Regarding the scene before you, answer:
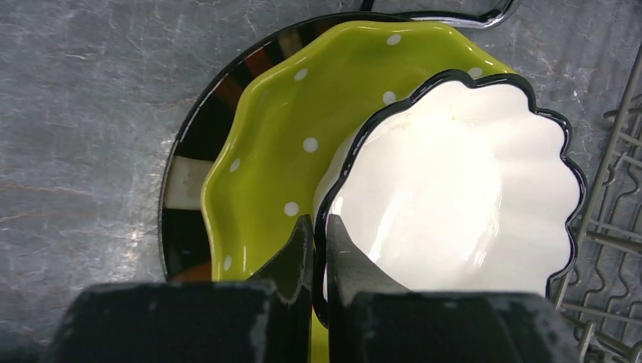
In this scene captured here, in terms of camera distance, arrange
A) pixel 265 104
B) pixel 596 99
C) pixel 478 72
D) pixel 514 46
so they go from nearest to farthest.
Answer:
pixel 265 104, pixel 478 72, pixel 514 46, pixel 596 99

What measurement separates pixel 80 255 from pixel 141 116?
0.080m

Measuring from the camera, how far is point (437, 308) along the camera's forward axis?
0.106ft

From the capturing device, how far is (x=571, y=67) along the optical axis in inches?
9.40

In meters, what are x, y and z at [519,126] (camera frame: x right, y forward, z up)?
(0.091, 0.153, 0.026)

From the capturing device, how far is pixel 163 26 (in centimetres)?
16.7

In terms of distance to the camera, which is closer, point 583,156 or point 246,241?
point 246,241

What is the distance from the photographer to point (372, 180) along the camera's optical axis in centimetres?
15.9

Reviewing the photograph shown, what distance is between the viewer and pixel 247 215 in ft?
0.528

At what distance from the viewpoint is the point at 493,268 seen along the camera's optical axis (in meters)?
0.182

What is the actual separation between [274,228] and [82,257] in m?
0.103

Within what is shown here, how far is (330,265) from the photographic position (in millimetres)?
90

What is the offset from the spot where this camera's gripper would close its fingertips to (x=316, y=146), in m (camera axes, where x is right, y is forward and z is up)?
(-0.003, 0.019, 0.037)

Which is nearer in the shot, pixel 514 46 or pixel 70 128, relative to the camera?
pixel 70 128

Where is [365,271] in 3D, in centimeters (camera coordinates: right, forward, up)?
(1.0, 8.5, -2.3)

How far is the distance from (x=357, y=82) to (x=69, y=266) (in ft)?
0.583

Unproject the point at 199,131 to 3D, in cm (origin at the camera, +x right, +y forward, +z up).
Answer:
(-6.0, 15.5, 2.4)

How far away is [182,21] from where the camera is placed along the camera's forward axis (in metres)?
0.168

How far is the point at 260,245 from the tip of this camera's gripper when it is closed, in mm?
38

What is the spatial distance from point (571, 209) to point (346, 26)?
0.140 m

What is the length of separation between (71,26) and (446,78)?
176 millimetres

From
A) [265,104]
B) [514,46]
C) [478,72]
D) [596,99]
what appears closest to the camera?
[265,104]

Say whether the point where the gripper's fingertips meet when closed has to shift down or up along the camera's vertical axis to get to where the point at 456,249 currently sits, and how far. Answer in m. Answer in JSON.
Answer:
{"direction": "down", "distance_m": 0.020}

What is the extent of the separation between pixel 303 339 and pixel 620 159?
1.061 ft

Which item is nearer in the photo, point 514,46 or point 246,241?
point 246,241

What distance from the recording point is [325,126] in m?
0.168

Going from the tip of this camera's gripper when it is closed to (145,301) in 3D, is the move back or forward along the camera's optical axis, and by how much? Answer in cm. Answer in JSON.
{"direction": "back", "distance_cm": 11.6}
